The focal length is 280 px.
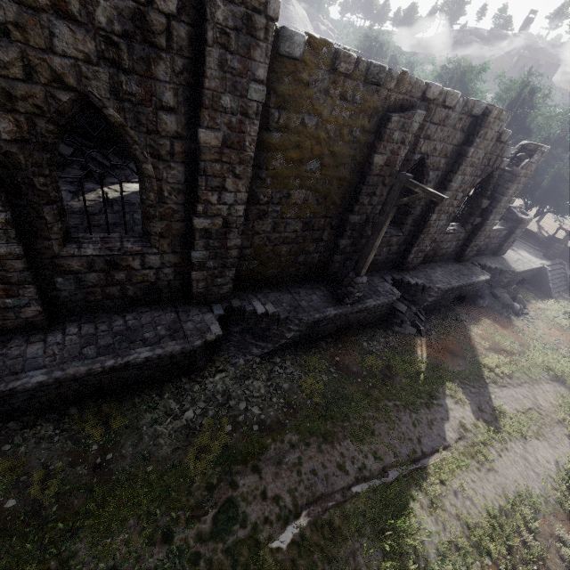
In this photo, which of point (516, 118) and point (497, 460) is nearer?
point (497, 460)

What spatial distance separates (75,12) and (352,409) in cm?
1029

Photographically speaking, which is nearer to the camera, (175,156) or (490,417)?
(175,156)

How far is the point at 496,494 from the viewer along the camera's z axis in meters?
7.61

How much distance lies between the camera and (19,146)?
4.90 m

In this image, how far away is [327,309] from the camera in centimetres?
1003

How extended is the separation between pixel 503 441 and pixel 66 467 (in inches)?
471

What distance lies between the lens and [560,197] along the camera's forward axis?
87.0 feet

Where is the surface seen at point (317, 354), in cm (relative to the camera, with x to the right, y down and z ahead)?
(115, 244, 1005)

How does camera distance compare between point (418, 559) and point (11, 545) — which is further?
point (418, 559)

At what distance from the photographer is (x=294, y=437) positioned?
7.41m

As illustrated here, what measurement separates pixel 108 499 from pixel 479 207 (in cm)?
1787

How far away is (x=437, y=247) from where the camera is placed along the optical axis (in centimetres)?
1488

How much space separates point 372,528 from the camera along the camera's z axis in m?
6.27

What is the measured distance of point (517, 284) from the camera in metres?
20.1

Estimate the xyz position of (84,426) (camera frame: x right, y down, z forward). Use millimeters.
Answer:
(-4448, 3127, 6312)

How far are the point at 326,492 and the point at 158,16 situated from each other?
9.98m

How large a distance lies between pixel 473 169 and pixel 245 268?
395 inches

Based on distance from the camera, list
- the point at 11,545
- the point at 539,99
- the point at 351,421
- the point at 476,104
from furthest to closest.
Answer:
the point at 539,99 > the point at 476,104 > the point at 351,421 > the point at 11,545

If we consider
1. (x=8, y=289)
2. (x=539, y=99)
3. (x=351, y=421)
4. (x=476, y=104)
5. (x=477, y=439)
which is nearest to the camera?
(x=8, y=289)

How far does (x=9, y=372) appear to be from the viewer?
5.93m

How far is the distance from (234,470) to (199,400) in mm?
1954

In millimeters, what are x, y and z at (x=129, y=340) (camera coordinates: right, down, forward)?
(-3943, 1412, 7230)
